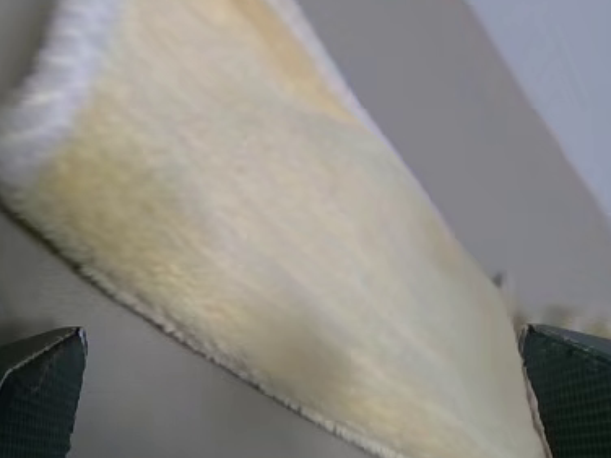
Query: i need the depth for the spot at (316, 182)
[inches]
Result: 7.0 inches
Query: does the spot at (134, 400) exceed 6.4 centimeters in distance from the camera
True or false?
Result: True
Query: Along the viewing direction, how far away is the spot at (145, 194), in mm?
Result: 116 millimeters
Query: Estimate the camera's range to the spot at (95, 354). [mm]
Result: 105 millimeters
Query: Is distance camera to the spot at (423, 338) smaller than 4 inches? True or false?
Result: False
